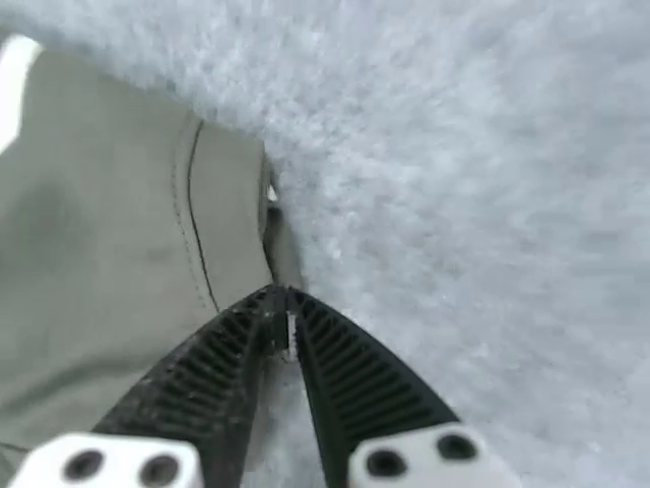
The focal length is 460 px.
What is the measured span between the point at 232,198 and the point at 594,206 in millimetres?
132

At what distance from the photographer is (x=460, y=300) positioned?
175 millimetres

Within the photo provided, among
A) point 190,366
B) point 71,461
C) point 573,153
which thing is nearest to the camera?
point 71,461

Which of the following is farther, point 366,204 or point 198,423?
point 366,204

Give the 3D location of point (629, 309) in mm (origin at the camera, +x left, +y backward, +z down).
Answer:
(-125, -186, 29)

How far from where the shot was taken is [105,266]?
149 millimetres

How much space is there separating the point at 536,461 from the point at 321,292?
0.125 m

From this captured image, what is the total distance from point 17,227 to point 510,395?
0.190 metres

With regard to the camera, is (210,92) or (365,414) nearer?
(365,414)

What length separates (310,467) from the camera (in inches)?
7.36

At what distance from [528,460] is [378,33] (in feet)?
0.602

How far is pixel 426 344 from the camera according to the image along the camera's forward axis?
17.9 centimetres

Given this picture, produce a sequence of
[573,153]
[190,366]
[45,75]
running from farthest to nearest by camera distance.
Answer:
[573,153] > [45,75] > [190,366]

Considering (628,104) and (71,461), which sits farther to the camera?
(628,104)

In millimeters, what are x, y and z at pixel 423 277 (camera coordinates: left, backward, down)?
(-39, -171, 15)

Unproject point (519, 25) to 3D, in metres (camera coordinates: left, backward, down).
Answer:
(-0.065, -0.151, -0.069)

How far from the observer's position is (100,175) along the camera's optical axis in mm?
141

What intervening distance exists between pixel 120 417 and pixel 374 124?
0.113 meters

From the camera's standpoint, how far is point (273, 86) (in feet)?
0.482

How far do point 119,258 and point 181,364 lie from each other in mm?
66

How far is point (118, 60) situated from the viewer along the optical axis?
0.457ft

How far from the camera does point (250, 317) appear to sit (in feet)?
0.382

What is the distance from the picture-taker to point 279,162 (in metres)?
0.153
